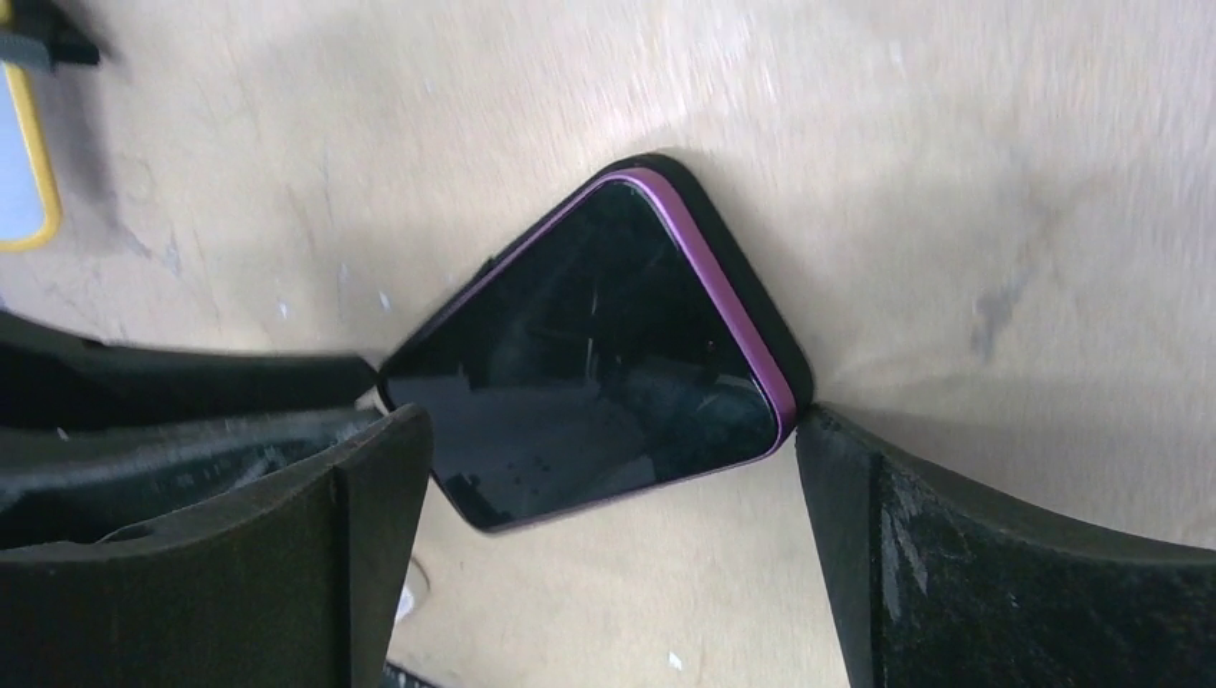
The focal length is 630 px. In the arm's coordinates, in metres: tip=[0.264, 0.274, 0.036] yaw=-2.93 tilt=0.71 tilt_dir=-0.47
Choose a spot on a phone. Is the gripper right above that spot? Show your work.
Phone: pixel (605, 371)
Going straight down, the gripper lands at: (637, 397)
Error right in the picture ≈ -0.009 m
Error up in the picture ≈ 0.004 m
Picture right, in the arm's axes = (cos(yaw), sin(yaw)) = (cos(-2.93), sin(-2.93)) = (-0.978, -0.210)
Picture up, in the arm's axes = (-sin(yaw), cos(yaw)) = (0.210, -0.978)
Move = error right * picture right + error up * picture up = -0.009 * (-0.978, -0.210) + 0.004 * (0.210, -0.978) = (0.010, -0.002) m
Target = tip + move = (0.264, 0.274) + (0.010, -0.002) = (0.274, 0.272) m
Length of the move = sqrt(0.010^2 + (-0.002)^2) = 0.010 m
Lined up (within 0.02 m)? 0.010 < 0.02, so yes
